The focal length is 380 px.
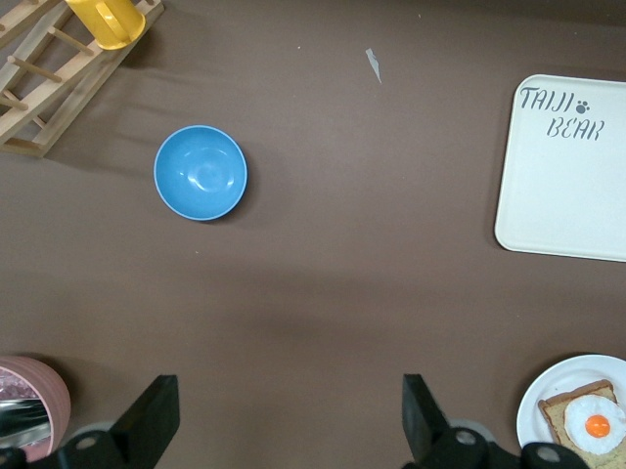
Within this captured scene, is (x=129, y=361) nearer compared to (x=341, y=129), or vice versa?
(x=341, y=129)

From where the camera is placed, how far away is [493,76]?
0.565m

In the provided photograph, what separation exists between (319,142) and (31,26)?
18.17 inches

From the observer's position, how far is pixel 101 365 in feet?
2.063

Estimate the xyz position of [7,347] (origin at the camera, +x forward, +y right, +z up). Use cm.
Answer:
(63.0, -51.7, -18.2)

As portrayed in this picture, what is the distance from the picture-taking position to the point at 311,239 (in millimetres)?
598

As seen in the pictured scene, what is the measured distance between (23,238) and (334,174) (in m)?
0.512

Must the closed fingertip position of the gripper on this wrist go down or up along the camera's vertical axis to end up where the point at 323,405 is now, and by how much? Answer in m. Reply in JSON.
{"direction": "down", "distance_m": 0.212}

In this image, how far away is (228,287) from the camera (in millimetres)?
609

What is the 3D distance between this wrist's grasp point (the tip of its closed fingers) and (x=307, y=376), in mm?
484

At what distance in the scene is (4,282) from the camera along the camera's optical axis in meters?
0.617

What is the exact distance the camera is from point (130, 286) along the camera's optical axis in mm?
613

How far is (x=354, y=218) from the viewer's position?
592 millimetres

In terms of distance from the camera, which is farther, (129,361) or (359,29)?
(129,361)

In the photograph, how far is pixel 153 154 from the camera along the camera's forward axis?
0.589m

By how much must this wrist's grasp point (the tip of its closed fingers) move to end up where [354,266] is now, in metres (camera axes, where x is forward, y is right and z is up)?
(0.436, 0.071, 0.019)

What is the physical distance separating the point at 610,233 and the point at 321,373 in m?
0.505

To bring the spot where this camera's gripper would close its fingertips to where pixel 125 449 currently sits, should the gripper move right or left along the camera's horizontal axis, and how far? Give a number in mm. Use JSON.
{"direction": "left", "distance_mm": 46}

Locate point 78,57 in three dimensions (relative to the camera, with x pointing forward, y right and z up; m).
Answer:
(0.519, -0.328, 0.252)

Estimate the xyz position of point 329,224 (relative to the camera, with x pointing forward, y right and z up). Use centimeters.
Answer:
(59.5, 2.0, 2.3)

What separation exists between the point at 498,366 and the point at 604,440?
7.19 inches

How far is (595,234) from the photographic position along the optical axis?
0.583 meters

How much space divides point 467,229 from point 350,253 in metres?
0.185

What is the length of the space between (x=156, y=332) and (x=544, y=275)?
631mm

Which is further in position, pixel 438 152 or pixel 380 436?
pixel 380 436
